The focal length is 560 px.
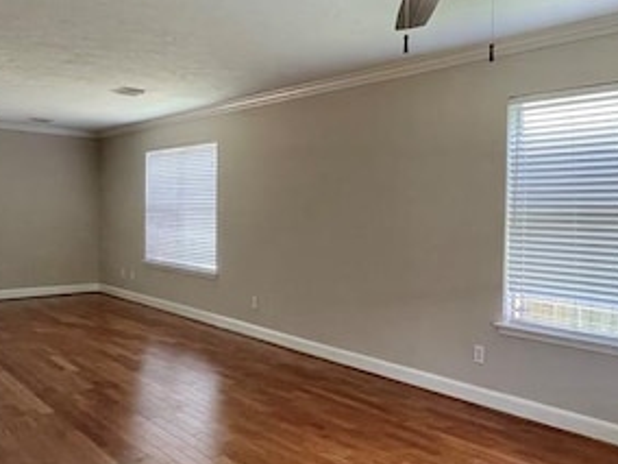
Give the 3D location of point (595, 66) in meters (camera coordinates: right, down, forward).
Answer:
(1.77, -1.02, 3.28)

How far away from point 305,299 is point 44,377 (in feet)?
7.37

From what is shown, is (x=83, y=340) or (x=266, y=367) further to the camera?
(x=83, y=340)

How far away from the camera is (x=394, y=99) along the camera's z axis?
176 inches

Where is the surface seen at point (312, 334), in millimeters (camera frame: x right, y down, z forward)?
(64, 957, 5288)

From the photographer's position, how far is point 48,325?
662 centimetres

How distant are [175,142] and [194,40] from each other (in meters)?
3.46

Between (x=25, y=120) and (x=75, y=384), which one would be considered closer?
(x=75, y=384)

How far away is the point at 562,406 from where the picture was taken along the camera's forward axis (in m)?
3.46

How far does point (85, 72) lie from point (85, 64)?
0.32 metres

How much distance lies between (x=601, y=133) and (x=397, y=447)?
225 cm

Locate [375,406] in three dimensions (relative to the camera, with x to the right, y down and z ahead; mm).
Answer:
(492, 1223, 3927)

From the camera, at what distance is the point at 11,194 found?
8.28m

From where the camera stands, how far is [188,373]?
476cm

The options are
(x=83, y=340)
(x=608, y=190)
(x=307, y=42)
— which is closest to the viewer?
(x=608, y=190)

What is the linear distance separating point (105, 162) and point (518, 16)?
7.13 meters

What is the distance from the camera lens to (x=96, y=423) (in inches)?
144

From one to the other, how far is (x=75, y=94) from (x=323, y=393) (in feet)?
13.2

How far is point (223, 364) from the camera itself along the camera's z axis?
5.02m

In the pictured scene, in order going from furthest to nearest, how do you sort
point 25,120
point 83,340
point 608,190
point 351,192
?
point 25,120, point 83,340, point 351,192, point 608,190

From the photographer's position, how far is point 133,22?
141 inches

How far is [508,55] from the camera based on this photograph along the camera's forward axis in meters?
3.69

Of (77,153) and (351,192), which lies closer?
(351,192)
